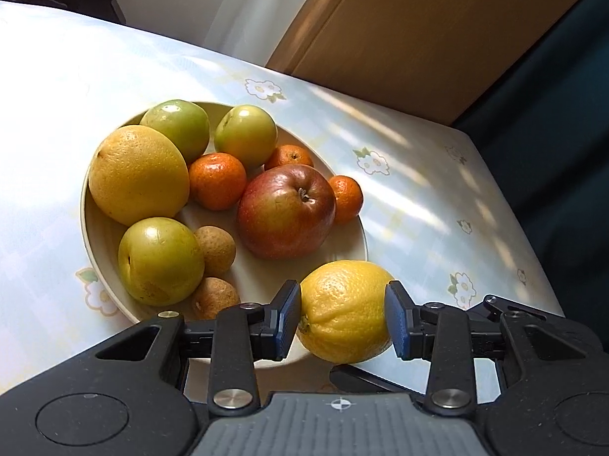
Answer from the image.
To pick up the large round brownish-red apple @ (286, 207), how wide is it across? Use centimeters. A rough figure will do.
6 centimeters
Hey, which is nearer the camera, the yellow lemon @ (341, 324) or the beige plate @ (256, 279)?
the yellow lemon
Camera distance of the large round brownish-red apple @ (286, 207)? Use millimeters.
208 millimeters
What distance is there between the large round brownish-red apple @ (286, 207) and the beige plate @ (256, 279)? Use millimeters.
57 millimeters
